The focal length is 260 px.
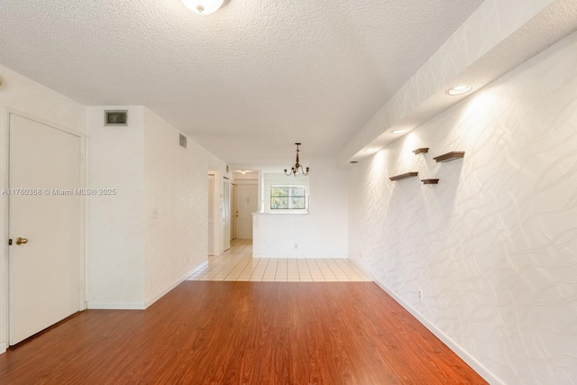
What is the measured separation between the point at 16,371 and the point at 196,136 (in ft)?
10.8

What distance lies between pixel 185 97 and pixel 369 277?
385 centimetres

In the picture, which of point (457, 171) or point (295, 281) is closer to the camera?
point (457, 171)

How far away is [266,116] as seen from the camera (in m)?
3.24

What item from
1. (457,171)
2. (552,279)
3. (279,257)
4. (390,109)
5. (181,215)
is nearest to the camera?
(552,279)

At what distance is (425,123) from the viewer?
8.59ft

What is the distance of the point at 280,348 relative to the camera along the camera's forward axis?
7.34ft

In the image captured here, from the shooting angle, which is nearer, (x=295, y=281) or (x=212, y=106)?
(x=212, y=106)

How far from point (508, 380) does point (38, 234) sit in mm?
3966

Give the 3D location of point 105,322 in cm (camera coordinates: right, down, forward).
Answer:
(-195, 138, 272)

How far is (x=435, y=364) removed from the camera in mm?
2008

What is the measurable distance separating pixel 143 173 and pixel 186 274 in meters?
2.00

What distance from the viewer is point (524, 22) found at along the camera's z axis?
1191mm

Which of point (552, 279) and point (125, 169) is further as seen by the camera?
point (125, 169)

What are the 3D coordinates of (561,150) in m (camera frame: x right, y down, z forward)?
(1.40, -0.22, 1.31)

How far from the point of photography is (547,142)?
4.53 ft

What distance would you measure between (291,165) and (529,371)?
6.43 m

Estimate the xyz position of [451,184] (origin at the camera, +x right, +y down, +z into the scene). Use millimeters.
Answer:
(1390, -69, 2184)

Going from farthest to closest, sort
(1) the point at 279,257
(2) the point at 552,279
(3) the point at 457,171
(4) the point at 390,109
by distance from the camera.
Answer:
(1) the point at 279,257 → (4) the point at 390,109 → (3) the point at 457,171 → (2) the point at 552,279

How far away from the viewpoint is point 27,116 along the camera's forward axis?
2346mm

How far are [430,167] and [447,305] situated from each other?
4.15 ft

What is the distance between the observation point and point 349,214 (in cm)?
600

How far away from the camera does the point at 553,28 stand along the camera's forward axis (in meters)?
1.23
